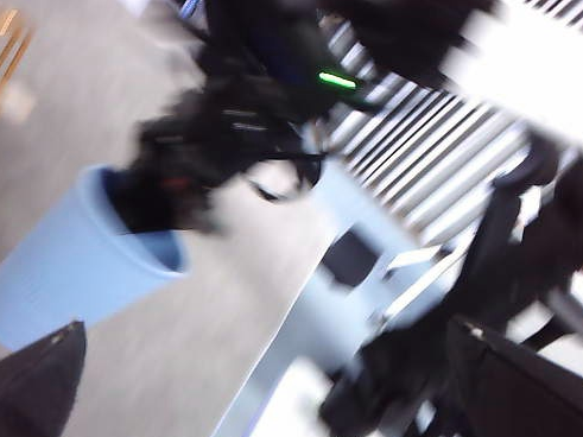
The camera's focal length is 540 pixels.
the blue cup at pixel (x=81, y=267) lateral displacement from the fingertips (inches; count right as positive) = -5
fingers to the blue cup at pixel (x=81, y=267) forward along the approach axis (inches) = 7
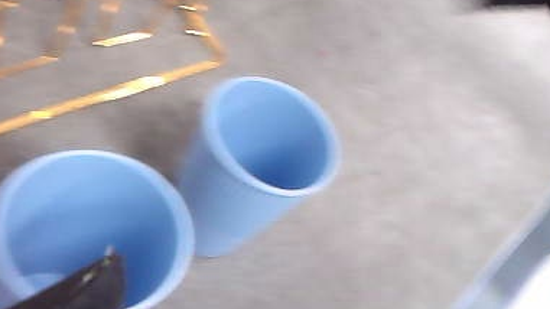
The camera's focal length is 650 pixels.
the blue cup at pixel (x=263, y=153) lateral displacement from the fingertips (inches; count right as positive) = -2
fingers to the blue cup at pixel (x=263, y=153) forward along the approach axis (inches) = 11
